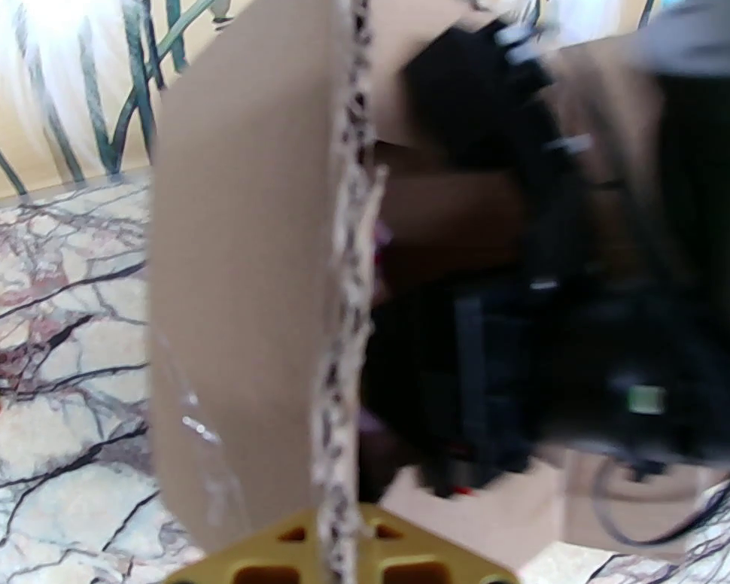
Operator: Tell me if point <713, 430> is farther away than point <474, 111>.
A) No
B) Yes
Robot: A) No
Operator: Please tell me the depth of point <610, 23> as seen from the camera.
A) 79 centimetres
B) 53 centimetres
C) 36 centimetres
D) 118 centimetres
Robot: B) 53 centimetres
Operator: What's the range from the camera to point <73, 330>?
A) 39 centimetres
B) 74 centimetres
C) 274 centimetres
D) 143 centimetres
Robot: A) 39 centimetres
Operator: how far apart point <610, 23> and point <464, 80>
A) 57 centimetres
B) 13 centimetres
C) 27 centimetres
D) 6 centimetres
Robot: A) 57 centimetres
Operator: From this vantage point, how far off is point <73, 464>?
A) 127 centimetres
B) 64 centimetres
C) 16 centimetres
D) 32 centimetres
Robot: D) 32 centimetres
